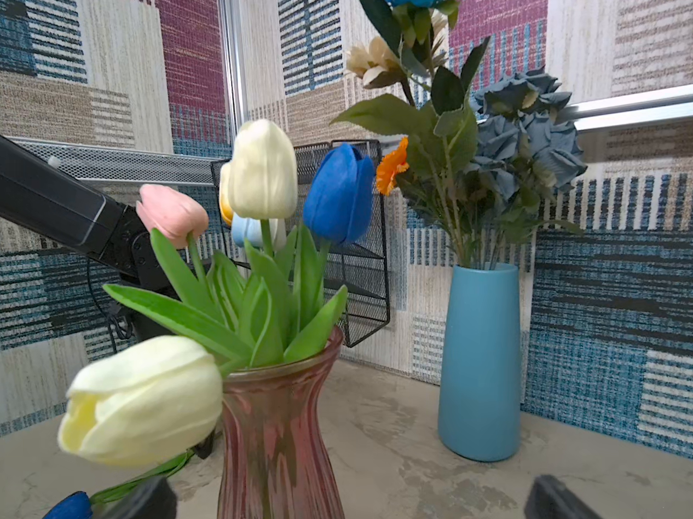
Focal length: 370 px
**In a photo editor, should I drag the blue tulip at <339, 205> left or right to bring it horizontally closer to the cream tulip at <142, 396>?
Options: left | right**
left

**If you numbered the tall blue vase and the blue tulip at <339, 205> from right to left, which would get number 1: the tall blue vase or the blue tulip at <339, 205>?
Options: the tall blue vase | the blue tulip**
the tall blue vase

**Would the right arm have the shorter reach to the tall blue vase, if arms stood at the photo's left and right edges?
Options: yes | no**
yes

**Which of the blue tulip at <339, 205> or the tall blue vase could a straight wire from the camera reach only using the longer length?
Options: the blue tulip | the tall blue vase**
the tall blue vase

**If the only one of the tall blue vase and the blue tulip at <339, 205> left unmoved is the one nearest the lens, is the blue tulip at <339, 205> left unmoved?
Options: no | yes**
yes

**Which would need a bigger patch of clear table to be put down, the tall blue vase or the cream tulip at <142, 396>?
Options: the cream tulip | the tall blue vase**
the tall blue vase

